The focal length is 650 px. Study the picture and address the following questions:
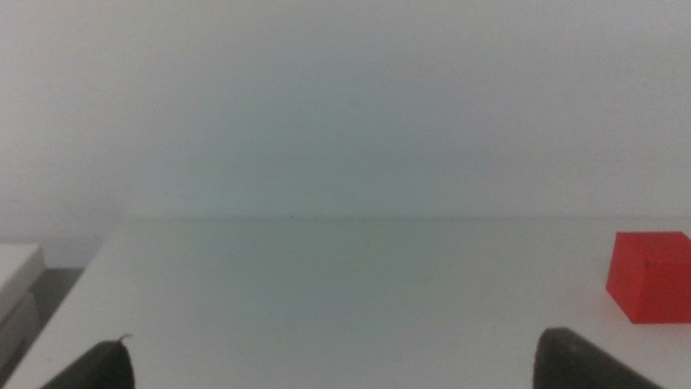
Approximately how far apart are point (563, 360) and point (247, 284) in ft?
1.451

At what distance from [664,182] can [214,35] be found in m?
0.460

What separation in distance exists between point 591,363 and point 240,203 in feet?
1.866

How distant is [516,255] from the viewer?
0.597 metres

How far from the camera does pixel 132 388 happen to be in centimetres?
11.5

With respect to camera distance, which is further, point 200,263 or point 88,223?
point 88,223

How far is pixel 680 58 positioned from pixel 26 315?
0.629 metres

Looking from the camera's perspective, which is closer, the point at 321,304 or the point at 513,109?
the point at 321,304

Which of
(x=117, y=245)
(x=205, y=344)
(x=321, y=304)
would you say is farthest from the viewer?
(x=117, y=245)

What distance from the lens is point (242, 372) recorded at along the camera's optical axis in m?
0.424

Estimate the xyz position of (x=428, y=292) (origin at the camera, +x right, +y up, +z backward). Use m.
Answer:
(0.067, -0.079, -0.530)

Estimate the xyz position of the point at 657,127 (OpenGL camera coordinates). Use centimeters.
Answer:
(29.7, 6.3, -64.9)

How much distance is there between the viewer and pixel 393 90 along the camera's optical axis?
0.614m

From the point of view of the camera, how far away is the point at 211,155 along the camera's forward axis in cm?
63.1

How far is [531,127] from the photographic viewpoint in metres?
0.642

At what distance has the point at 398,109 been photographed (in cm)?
62.2

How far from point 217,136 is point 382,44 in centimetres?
17.7

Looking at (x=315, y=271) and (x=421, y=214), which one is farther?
(x=421, y=214)

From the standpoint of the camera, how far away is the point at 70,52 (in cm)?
58.7

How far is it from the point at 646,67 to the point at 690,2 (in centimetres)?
6.4

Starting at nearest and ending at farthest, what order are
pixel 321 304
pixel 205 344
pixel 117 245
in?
1. pixel 205 344
2. pixel 321 304
3. pixel 117 245

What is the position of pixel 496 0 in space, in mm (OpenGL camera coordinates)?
(132, 170, -591)

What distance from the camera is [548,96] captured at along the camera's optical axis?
2.070 feet
